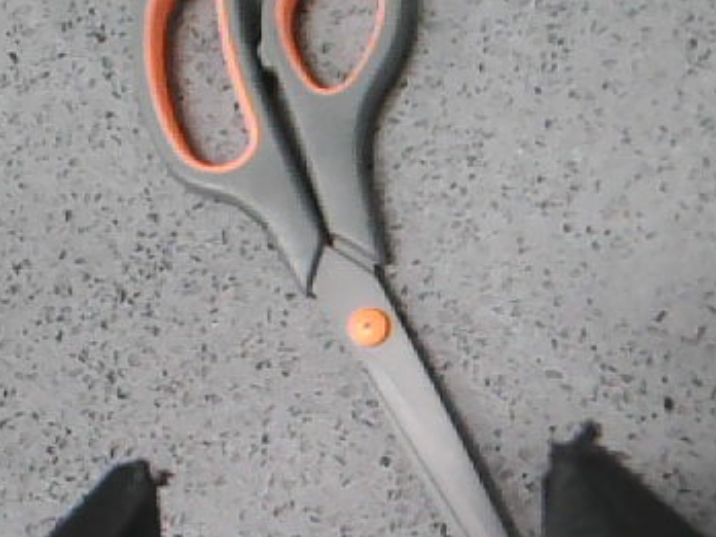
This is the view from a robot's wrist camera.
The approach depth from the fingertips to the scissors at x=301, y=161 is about 6.3 in.
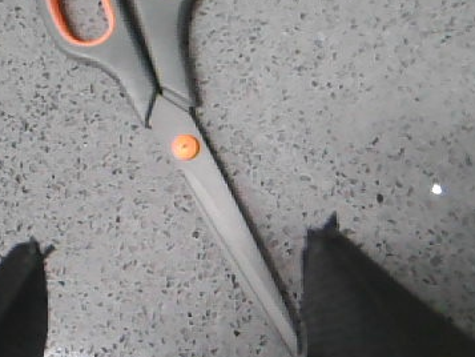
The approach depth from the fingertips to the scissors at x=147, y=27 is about 6.2 in.
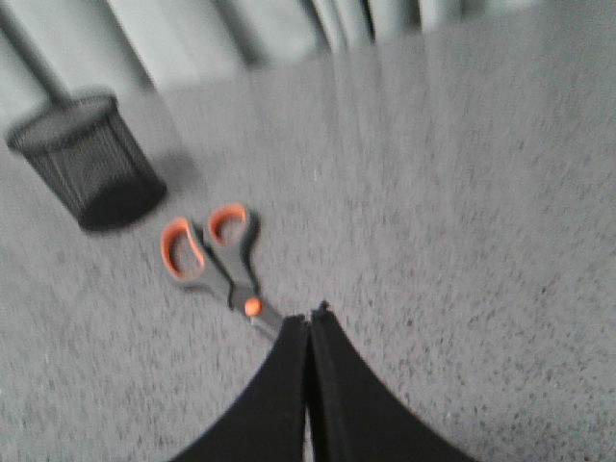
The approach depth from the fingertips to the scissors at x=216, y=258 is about 8.2 in.
